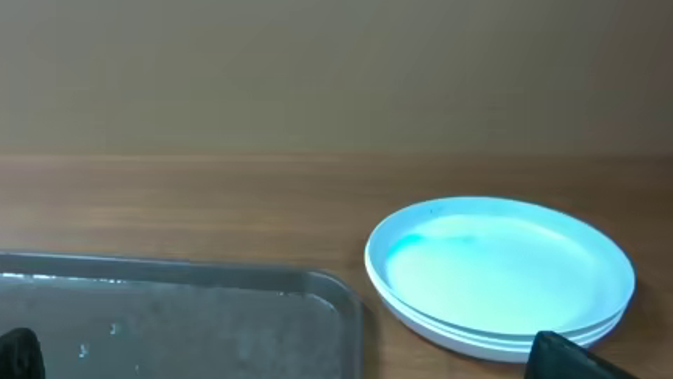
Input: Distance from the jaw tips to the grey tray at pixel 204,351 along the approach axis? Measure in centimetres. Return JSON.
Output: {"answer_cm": 19}
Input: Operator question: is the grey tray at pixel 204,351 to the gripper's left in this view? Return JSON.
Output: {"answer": true}
